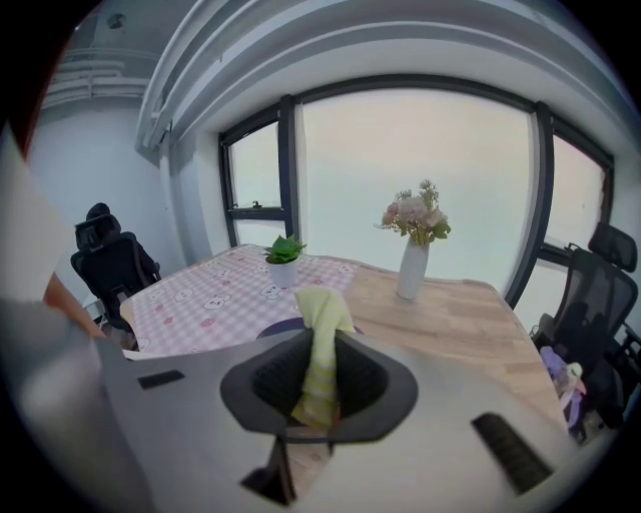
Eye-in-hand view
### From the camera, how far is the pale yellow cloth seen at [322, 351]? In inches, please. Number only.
3.9

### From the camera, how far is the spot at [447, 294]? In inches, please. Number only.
16.8

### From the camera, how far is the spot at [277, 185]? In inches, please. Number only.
46.1

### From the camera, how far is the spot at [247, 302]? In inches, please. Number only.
16.7

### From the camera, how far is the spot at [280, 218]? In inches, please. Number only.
47.5

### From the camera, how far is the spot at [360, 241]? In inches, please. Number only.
41.5

